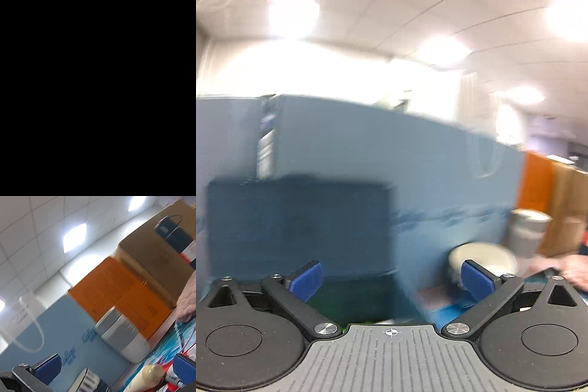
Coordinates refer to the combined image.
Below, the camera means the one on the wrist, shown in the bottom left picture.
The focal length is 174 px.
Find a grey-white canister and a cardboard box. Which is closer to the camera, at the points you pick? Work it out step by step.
Grey-white canister: at (122, 338), depth: about 40.0 cm
Cardboard box: at (145, 257), depth: about 50.1 cm
Depths: 40.0 < 50.1
Answer: grey-white canister
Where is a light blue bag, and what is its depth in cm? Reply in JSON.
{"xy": [48, 329], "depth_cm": 42.3}
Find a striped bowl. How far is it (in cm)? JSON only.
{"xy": [88, 389], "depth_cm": 31.1}
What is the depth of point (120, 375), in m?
0.441
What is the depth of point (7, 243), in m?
1.922
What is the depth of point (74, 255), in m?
4.085
